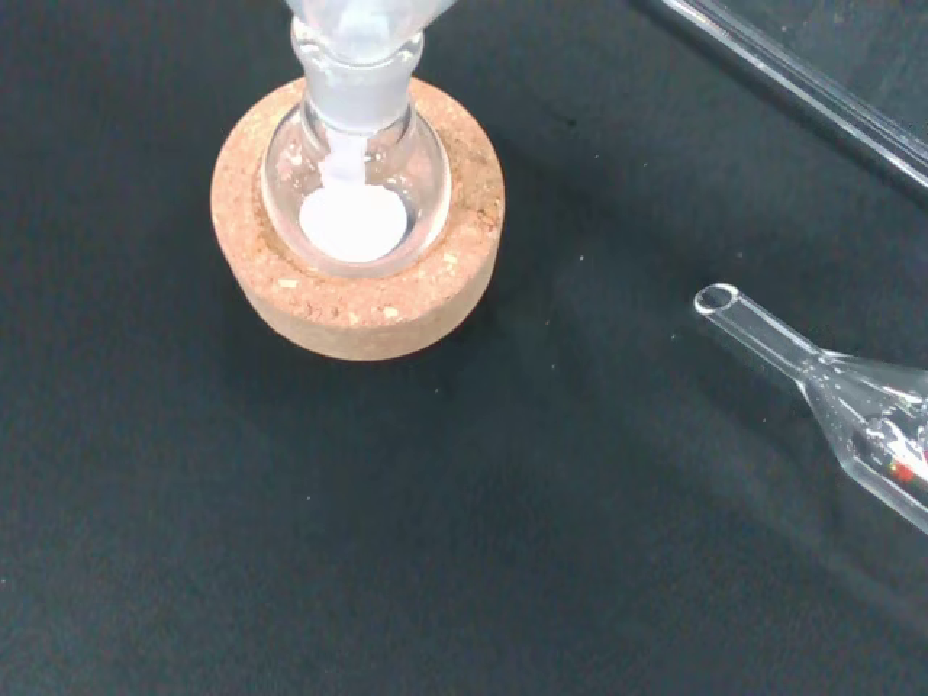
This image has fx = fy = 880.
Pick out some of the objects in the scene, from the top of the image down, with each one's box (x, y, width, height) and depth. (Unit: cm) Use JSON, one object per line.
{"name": "round bottom glass flask", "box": [261, 19, 190, 258], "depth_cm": 22.3}
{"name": "white powder", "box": [299, 133, 108, 131], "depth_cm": 23.2}
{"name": "clear glass funnel", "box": [695, 284, 233, 250], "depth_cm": 24.3}

